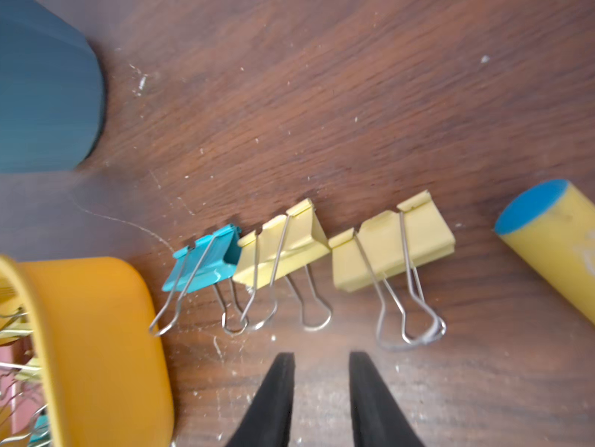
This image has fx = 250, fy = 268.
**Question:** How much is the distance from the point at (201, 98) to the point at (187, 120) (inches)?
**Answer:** Just about 0.6 inches.

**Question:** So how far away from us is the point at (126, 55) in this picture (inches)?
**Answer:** The camera is 7.6 inches from the point at (126, 55).

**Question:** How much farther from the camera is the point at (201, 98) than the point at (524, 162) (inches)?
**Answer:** Estimated 2.8 inches.

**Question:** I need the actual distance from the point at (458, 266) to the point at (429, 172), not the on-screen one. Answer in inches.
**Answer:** It comes to 1.6 inches.

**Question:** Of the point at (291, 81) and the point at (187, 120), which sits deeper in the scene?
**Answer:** The point at (187, 120) is the more distant one.

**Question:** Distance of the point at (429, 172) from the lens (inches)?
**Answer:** Roughly 4.3 inches.

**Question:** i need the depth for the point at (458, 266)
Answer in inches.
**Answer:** The depth is 4.1 inches.

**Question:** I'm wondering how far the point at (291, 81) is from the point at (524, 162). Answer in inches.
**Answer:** I'd say 4.5 inches.

